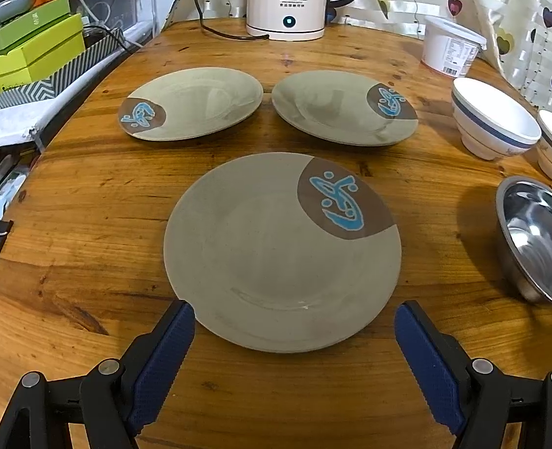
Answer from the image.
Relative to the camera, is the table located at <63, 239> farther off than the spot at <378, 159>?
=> No.
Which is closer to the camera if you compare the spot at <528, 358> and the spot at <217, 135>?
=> spot at <528, 358>
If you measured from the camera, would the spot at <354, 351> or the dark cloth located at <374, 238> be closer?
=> Not in frame.
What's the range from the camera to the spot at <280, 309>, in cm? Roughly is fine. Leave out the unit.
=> 16
